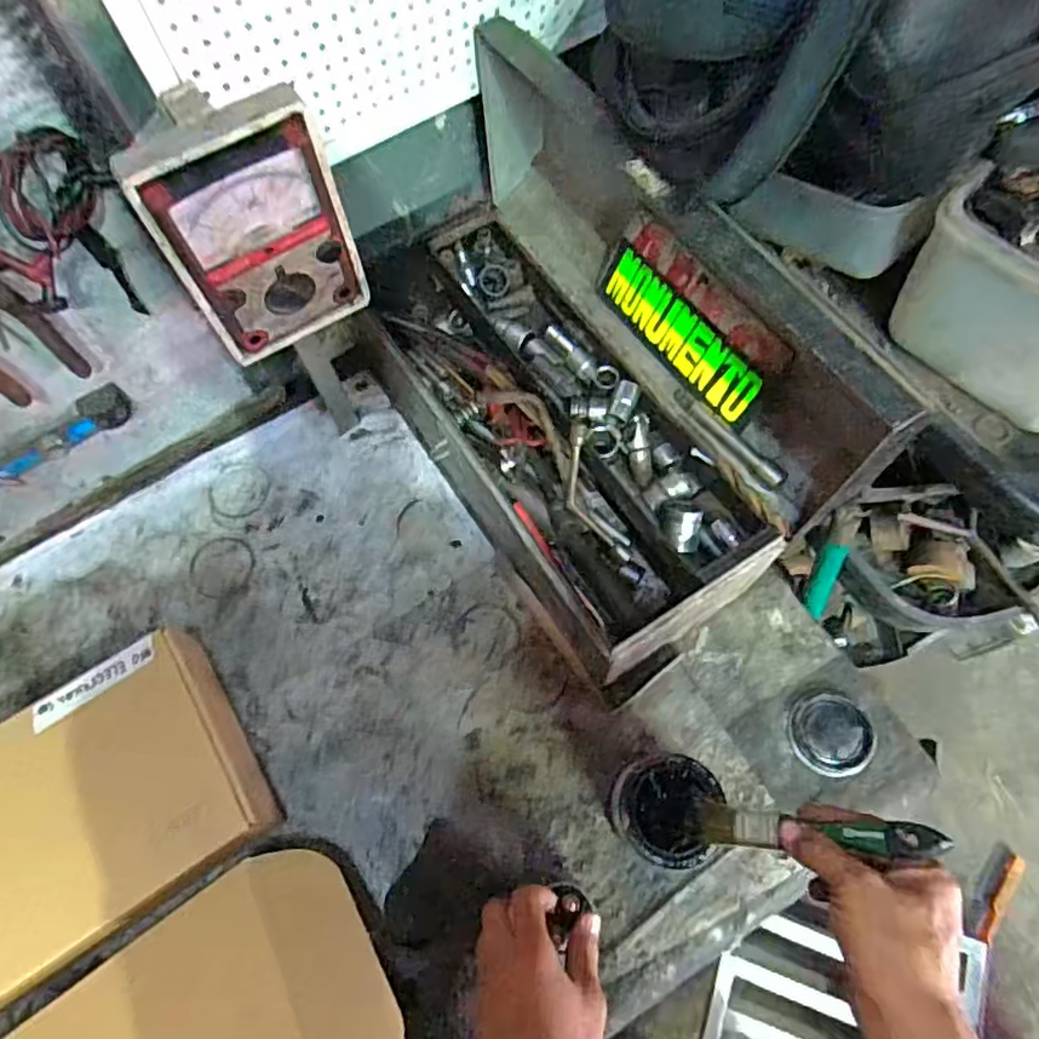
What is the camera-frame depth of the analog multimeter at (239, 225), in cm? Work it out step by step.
Opposite edges: (196, 112), (309, 337)
Real span parallel to the image plane ≈ 17.8 cm
Span in pixels = √((309 - 196)² + (337 - 112)²) = 252 px
Focal length ≈ 680 px
Depth = focal length · real span / span in pixels = 680 · 17.8 / 252 = 48.0 cm
